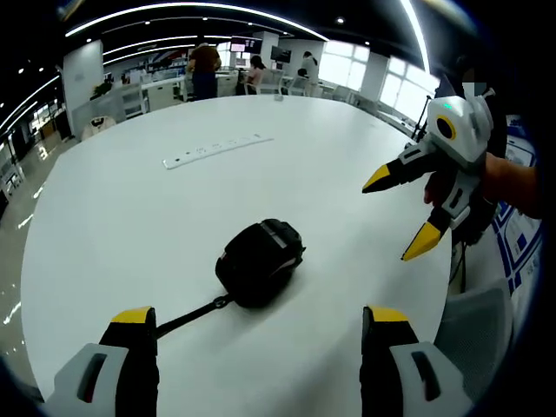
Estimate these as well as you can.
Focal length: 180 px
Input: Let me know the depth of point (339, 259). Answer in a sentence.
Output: I'd estimate 23.9 cm.
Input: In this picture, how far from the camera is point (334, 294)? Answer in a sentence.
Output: The depth is 20.3 cm.
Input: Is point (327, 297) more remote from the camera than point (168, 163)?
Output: No.
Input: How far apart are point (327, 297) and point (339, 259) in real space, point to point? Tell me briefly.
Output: roughly 6.2 cm
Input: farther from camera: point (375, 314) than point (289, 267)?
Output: No.
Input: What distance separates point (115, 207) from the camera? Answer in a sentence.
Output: It's 24.5 cm away.
